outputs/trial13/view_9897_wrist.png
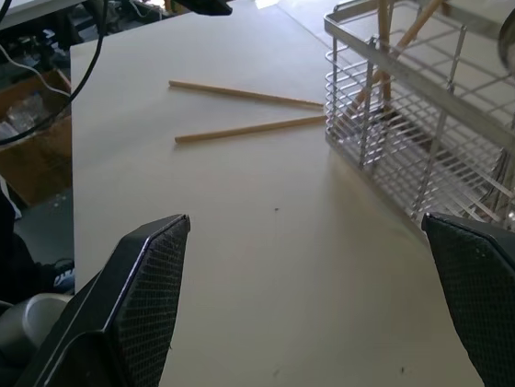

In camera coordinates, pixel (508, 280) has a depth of 6.7cm.
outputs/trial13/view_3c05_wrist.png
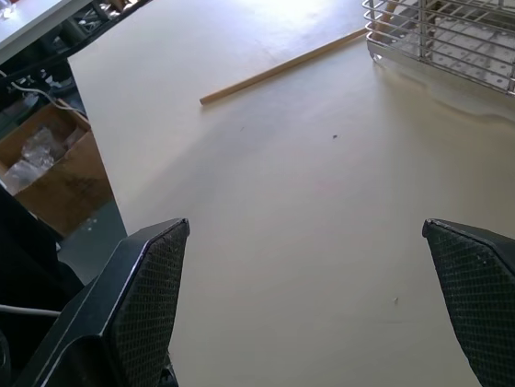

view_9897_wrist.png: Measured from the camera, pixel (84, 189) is 39.3cm away.
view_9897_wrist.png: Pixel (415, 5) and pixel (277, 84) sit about 20.0cm from each other.
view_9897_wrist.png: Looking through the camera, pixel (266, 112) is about 44.0cm away.
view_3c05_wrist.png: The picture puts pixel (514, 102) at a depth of 25.0cm.
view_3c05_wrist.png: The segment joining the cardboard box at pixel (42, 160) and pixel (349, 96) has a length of 119.5cm.
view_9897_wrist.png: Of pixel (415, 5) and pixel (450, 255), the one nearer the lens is pixel (450, 255).
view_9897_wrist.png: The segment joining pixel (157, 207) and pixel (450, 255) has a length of 30.5cm.
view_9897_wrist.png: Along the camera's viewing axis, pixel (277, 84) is 47.8cm out.
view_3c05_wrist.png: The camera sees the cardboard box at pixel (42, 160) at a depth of 120.8cm.
